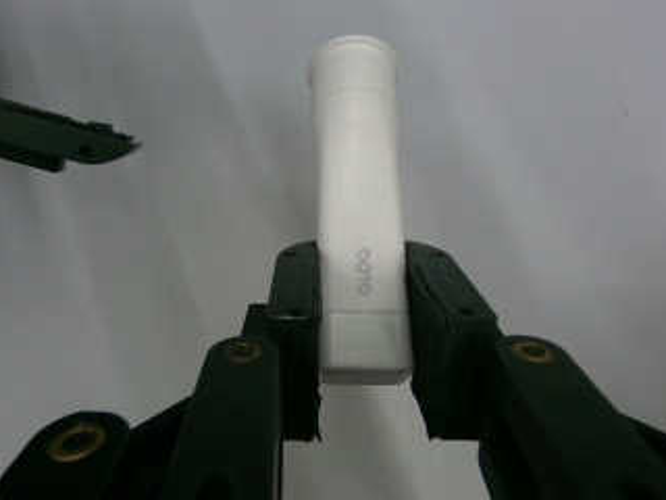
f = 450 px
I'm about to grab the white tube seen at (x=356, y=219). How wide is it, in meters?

0.016 m.

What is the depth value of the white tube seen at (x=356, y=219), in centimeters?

8.5 cm.

